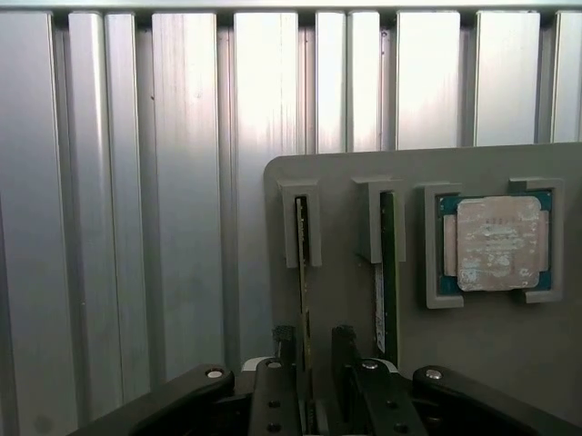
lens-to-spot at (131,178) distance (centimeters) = 17.9
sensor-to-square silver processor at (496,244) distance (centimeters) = 16.0
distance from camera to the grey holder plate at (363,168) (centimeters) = 17.0
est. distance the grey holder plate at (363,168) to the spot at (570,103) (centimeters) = 11.1
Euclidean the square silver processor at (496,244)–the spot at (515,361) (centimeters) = 6.6
